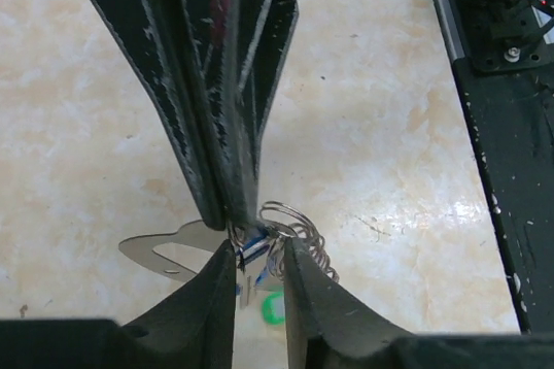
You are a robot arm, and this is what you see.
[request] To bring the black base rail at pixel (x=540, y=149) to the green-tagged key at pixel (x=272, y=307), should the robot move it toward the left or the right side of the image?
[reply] left
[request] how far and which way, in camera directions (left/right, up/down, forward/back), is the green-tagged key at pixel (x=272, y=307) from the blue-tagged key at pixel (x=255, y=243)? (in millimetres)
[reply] 10 to the right, 73 down, 200 forward
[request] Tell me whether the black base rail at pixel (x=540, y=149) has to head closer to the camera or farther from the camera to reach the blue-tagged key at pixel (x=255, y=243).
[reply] closer
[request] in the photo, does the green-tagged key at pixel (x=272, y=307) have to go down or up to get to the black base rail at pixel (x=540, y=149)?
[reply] up
